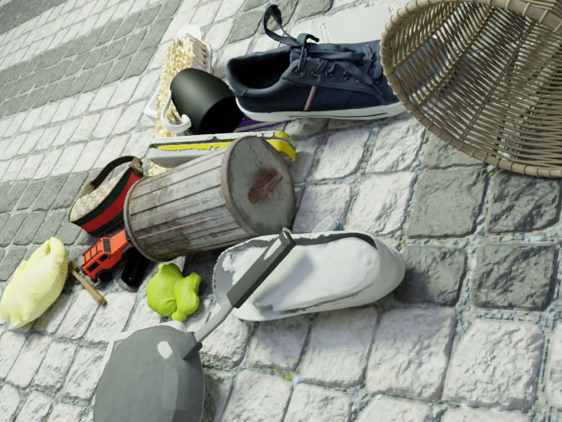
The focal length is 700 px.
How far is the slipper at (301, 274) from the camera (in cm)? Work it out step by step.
Edges: (212, 287), (402, 256)
Actual size across the line of sight ≈ 20.9 cm
Size in the image = sqrt((402 - 212)^2 + (287 - 256)^2) = 193 px
Distance = focal length * actual size / size in the image = 700 * 20.9 / 193 = 75.8 cm
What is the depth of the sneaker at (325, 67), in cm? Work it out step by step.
Edges: (225, 67), (381, 64)
Actual size across the line of sight ≈ 19.5 cm
Size in the image = sqrt((381 - 225)^2 + (67 - 64)^2) = 156 px
Distance = focal length * actual size / size in the image = 700 * 19.5 / 156 = 87.5 cm
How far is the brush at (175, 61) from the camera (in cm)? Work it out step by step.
Edges: (200, 28), (147, 170)
Actual size across the line of sight ≈ 24.1 cm
Size in the image = sqrt((200 - 147)^2 + (170 - 28)^2) = 152 px
Distance = focal length * actual size / size in the image = 700 * 24.1 / 152 = 111.0 cm
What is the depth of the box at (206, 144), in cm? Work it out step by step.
Edges: (146, 153), (295, 145)
Actual size across the line of sight ≈ 20.6 cm
Size in the image = sqrt((295 - 146)^2 + (153 - 145)^2) = 149 px
Distance = focal length * actual size / size in the image = 700 * 20.6 / 149 = 96.8 cm
